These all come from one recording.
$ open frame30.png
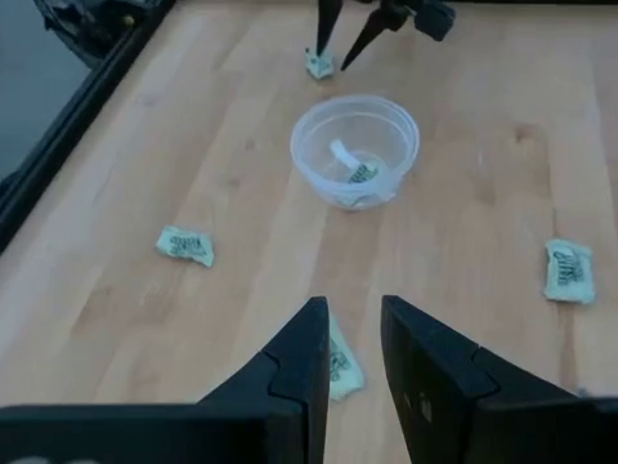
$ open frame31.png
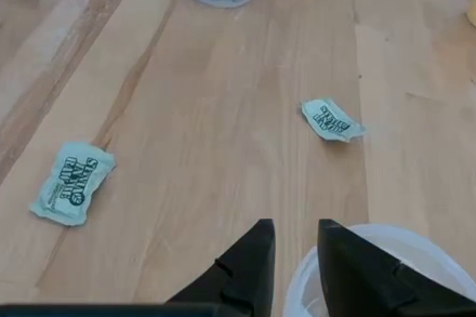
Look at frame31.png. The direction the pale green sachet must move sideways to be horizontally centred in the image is right.
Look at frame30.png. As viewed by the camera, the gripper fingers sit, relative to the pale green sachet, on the right.
